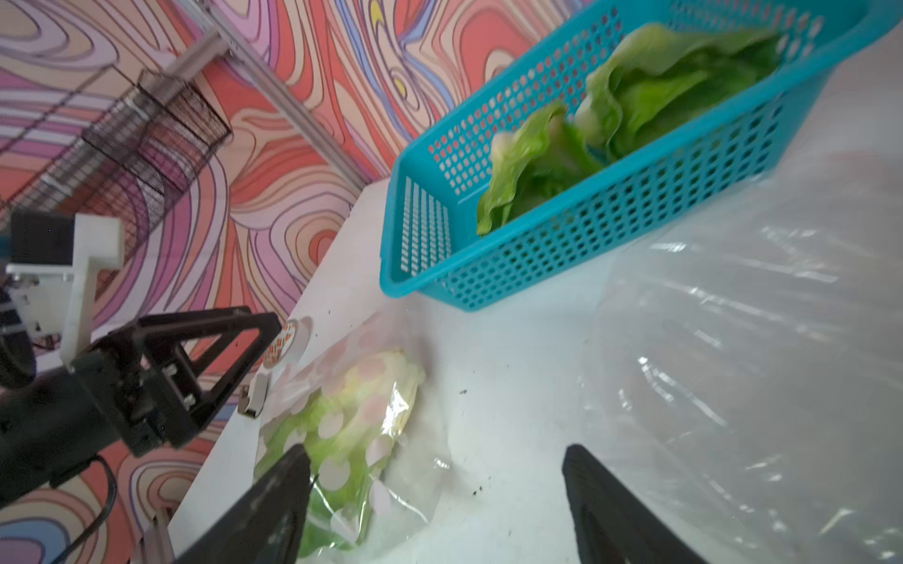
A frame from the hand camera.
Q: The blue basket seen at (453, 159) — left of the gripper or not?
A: No.
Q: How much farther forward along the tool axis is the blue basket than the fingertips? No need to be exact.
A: About 16 inches.
